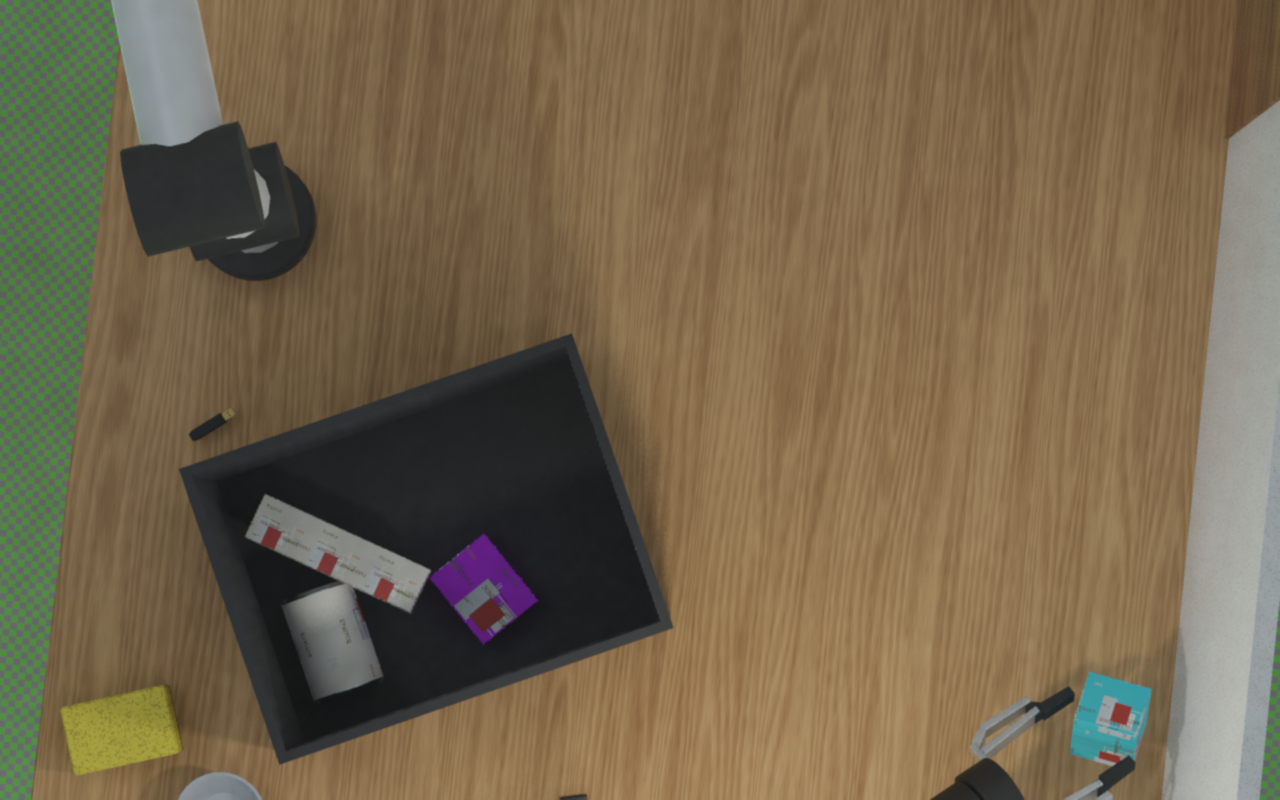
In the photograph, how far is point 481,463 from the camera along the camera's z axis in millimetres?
3870

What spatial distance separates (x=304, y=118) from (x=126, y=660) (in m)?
0.58

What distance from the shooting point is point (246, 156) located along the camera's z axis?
10.707 ft

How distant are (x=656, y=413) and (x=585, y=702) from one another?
0.993 feet

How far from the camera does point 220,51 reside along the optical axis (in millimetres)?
3894

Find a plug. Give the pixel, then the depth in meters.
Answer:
(211, 425), 3.862 meters

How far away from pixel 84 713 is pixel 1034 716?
3.121 ft

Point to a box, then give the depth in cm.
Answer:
(1109, 719), 372.1 cm

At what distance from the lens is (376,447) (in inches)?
152.39

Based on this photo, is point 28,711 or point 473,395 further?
point 28,711

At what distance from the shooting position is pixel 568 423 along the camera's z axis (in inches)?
152.44

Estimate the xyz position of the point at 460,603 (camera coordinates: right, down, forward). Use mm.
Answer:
(-181, 205, 3835)

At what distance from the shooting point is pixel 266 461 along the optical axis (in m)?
3.83

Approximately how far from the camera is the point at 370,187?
3.89 metres

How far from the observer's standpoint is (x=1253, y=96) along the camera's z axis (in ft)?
12.21

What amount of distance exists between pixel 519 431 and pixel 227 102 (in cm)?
45.1

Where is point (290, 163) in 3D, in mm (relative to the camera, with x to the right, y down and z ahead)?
(-358, -242, 3888)

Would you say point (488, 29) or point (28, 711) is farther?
point (28, 711)

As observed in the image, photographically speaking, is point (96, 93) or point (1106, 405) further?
point (96, 93)
